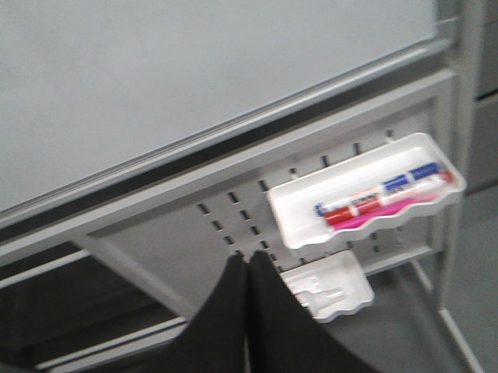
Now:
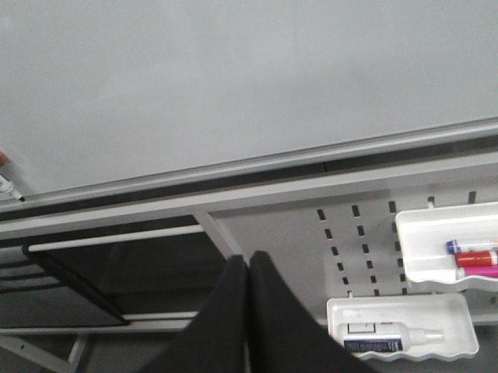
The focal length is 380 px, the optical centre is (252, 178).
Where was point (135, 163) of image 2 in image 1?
out of view
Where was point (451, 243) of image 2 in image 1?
[318, 206]
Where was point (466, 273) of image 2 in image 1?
[335, 230]
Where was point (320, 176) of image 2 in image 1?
[189, 172]
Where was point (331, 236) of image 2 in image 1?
[219, 227]
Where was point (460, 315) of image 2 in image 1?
[353, 269]
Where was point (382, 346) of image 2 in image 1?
hidden
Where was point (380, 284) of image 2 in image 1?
[281, 260]
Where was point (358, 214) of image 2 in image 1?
[236, 199]
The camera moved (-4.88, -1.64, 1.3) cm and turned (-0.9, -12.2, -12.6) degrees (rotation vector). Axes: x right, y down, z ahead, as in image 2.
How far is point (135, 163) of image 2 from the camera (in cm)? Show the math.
In image 1: out of view, so can't triangulate
Depth by eye ≈ 40.5 cm
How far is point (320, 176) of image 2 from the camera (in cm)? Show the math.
In image 1: (189, 172)
Lens distortion: small
With the camera's turn undone = (189, 172) rotated by (0.9, 12.2, 12.6) degrees = (273, 162)
Parallax in x = 273 - 320 = -47 px
Pixels from centre = 273 - 252 = 21 px
Depth = (focal length × move right - pixels from centre × move ahead) / parallax = (380 × (-4.88) - 21 × 1.3) / (-47) = (-1854.4 - 27.3) / (-47) = -1881.7 / (-47) = 40.0 cm
